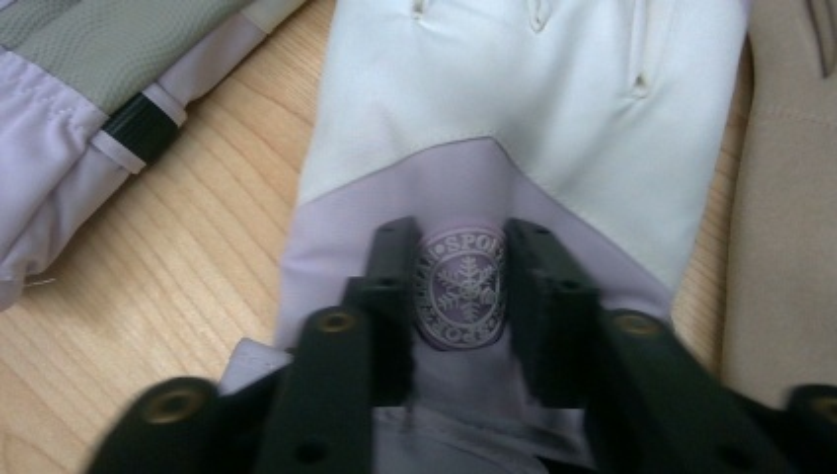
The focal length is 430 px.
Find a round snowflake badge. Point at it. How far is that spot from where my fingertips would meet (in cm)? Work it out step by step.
Where the fingertips would meet: pixel (451, 269), depth ≈ 11.2 cm
Round snowflake badge: pixel (460, 289), depth ≈ 9.8 cm
Ahead = object depth - fingertip depth = 9.8 - 11.2 = -1.4 cm
Right of the fingertips ≈ 0.1 cm
Down from the fingertips ≈ 0.4 cm
Total distance = √(ahead² + right² + down²) = √((-1.4)² + 0.1² + 0.4²) = 1.5 cm
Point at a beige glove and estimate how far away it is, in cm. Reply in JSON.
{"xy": [790, 198], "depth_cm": 12.4}
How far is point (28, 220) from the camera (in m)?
0.12
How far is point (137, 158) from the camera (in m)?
0.13
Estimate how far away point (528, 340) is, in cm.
8.2
